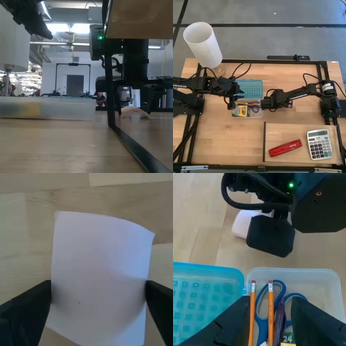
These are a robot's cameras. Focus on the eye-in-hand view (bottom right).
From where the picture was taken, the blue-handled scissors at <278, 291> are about 31.5 cm away.
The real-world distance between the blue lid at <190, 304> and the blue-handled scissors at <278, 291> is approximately 13.4 cm.
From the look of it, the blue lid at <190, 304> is 30.7 cm from the camera.
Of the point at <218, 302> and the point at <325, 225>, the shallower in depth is the point at <325, 225>.
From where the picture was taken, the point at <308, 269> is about 30.7 cm away.
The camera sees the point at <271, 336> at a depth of 27.4 cm.
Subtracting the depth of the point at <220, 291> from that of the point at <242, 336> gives -24.2 cm.
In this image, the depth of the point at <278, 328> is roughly 27.9 cm.
